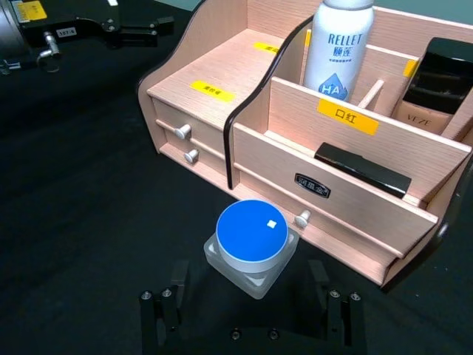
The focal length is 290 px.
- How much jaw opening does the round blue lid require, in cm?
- 5.2 centimeters wide.
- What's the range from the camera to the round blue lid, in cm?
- 21.9 centimeters, roughly.
